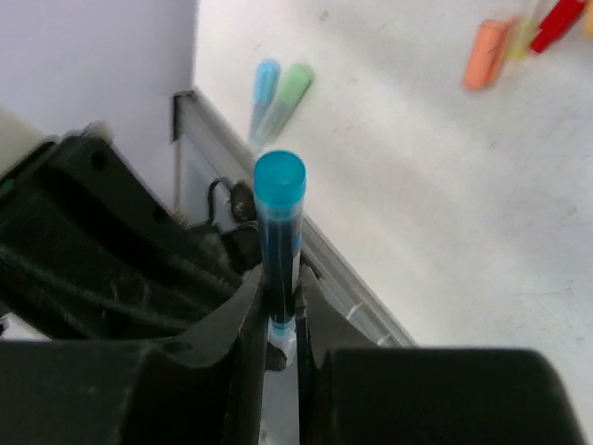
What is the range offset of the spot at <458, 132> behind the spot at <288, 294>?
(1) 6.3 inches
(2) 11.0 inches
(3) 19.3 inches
(1)
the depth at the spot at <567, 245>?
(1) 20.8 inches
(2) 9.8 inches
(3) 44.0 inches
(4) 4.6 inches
(2)
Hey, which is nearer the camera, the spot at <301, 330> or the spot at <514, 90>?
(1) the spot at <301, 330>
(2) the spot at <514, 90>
(1)
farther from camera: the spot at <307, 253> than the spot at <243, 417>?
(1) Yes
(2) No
(1)
